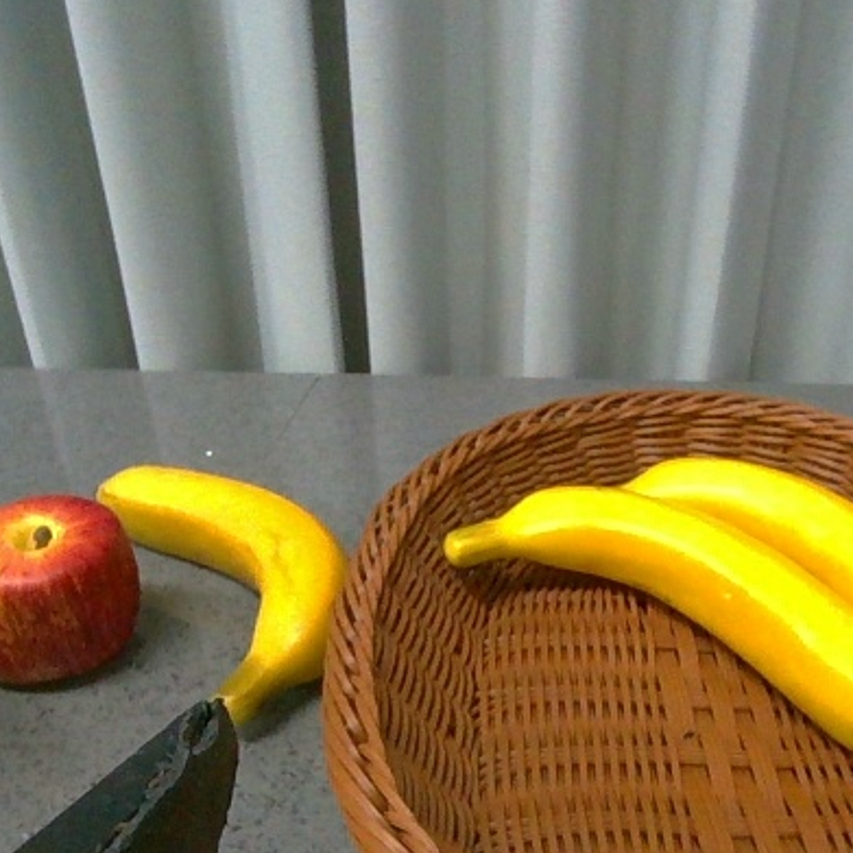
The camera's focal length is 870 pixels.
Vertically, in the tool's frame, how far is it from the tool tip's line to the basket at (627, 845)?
Looks like 148 mm down.
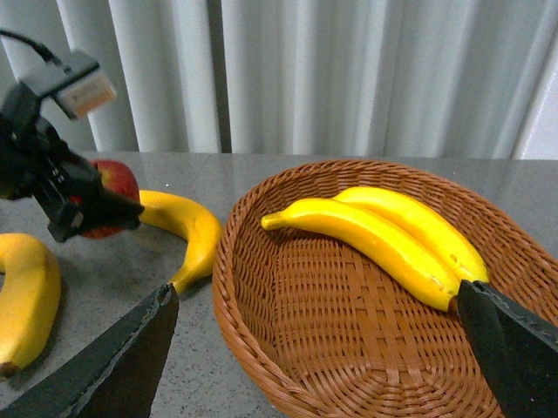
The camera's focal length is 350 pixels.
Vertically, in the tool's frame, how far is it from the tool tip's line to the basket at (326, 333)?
Looks like 148 mm down.
